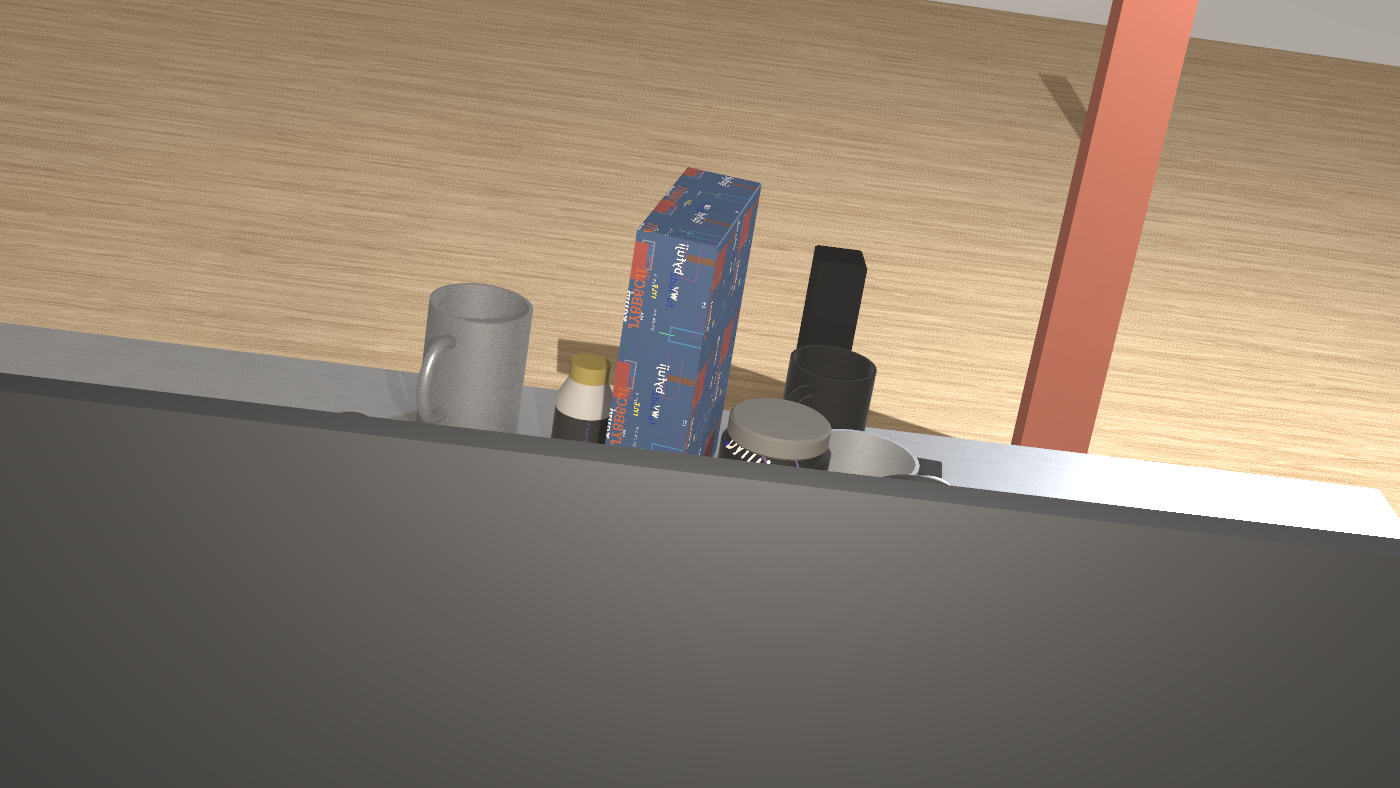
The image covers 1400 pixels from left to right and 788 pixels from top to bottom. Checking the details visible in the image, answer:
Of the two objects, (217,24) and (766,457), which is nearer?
(766,457)

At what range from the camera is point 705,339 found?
1.611 m

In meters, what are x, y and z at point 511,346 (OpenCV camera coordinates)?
(-0.143, -0.036, 1.719)

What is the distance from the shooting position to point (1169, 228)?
15.230ft

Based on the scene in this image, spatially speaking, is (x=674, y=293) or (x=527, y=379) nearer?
(x=674, y=293)

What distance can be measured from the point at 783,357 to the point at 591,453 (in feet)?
8.616

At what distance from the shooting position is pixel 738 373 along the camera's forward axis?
3622 millimetres

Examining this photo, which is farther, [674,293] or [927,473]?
[927,473]

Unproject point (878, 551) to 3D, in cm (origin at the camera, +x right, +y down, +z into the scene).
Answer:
(8.7, 7.7, 111.1)

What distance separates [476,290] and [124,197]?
231.1 centimetres

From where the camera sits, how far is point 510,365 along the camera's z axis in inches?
67.96

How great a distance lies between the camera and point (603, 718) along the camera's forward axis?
3.755 ft

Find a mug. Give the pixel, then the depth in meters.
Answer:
(474, 357), 1.710 meters

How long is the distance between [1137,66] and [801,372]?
1.515m

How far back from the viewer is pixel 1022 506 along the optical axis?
3.646 feet

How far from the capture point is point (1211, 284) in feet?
14.318

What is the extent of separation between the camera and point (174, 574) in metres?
1.101

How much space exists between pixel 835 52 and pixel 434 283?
2.002 metres
